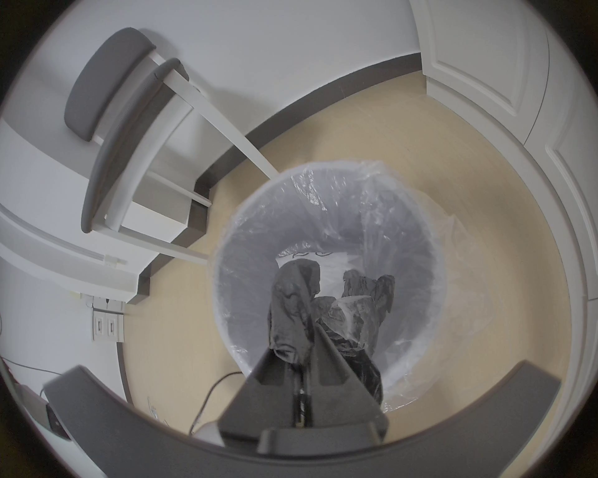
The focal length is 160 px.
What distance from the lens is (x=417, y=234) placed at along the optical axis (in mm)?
108

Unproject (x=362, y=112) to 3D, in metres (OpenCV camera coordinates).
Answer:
(0.231, -0.465, 0.469)

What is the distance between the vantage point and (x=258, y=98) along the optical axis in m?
0.485

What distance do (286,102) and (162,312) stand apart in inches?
48.40

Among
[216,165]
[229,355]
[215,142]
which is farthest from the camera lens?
[216,165]

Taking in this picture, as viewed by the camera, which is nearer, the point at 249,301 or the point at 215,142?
the point at 249,301

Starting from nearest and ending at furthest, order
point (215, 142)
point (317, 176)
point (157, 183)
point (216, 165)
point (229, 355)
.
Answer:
point (317, 176) → point (229, 355) → point (157, 183) → point (215, 142) → point (216, 165)

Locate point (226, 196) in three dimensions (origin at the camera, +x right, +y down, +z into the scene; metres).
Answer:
(-0.322, -0.192, 0.672)

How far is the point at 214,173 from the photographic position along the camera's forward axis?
2.334ft

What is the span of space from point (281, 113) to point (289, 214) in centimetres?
60.6

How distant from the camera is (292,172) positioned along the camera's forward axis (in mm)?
174

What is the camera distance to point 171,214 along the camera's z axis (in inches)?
21.22

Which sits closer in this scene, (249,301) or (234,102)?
(249,301)

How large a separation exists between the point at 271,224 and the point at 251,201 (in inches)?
1.51

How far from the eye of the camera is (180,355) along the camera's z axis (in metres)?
0.532

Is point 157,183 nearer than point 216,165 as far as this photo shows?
Yes

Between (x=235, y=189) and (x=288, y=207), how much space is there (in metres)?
0.558

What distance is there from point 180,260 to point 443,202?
1.060 metres

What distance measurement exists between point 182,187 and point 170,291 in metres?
0.549

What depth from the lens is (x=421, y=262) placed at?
0.109 metres

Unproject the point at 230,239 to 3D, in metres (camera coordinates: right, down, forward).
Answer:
(-0.084, -0.001, 0.188)

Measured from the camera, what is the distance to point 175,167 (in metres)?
0.603

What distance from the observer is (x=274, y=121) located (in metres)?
0.581
